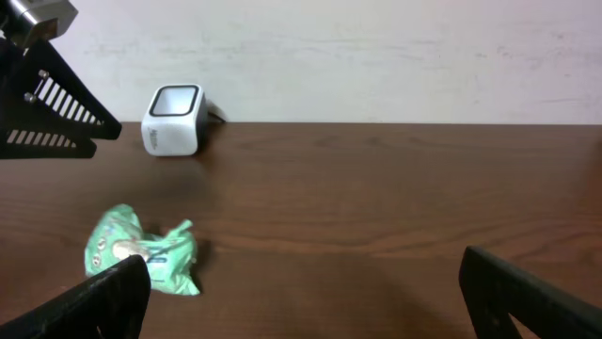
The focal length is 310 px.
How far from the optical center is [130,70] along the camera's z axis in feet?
1.911

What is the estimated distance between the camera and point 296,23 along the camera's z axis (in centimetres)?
52.3

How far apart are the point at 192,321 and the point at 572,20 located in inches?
27.63

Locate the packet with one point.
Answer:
(141,250)

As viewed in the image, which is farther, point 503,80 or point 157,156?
point 503,80

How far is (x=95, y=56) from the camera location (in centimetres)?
57.4

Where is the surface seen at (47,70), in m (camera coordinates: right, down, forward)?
(-0.173, -0.068, 0.208)

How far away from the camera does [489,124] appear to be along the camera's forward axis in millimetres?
588

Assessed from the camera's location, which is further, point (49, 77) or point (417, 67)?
point (417, 67)

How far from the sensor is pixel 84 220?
0.369 m

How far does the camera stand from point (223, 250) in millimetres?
324

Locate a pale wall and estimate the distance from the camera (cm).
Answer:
(376,56), 54.5 cm

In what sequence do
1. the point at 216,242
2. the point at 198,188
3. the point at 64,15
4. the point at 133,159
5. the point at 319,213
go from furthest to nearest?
the point at 133,159, the point at 198,188, the point at 319,213, the point at 216,242, the point at 64,15

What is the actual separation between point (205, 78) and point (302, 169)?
11.04 inches

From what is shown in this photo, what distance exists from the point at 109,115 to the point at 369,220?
279mm

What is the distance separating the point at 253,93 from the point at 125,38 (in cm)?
25.0

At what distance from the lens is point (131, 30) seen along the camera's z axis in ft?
1.786

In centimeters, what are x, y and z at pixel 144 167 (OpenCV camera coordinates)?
(-24.1, -0.2, 47.7)

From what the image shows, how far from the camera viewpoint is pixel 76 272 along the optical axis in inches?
11.88
